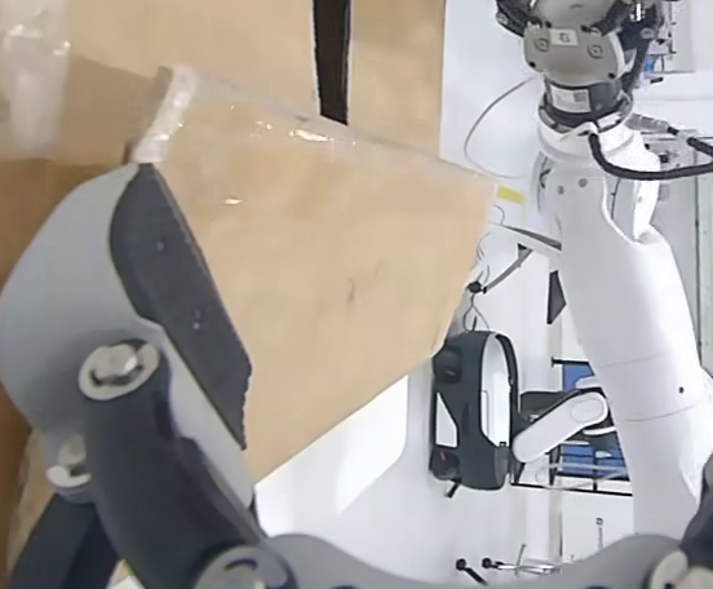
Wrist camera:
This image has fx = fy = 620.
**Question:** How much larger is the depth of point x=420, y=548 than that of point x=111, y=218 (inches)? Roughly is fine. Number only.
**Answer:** 119

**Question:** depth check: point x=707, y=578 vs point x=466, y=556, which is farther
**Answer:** point x=466, y=556

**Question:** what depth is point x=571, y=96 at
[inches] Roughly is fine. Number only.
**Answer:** 16

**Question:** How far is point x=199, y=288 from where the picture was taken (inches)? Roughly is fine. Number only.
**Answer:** 4

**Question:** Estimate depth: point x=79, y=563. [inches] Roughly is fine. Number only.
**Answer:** 4

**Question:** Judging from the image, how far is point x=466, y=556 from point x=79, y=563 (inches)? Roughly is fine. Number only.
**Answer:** 153

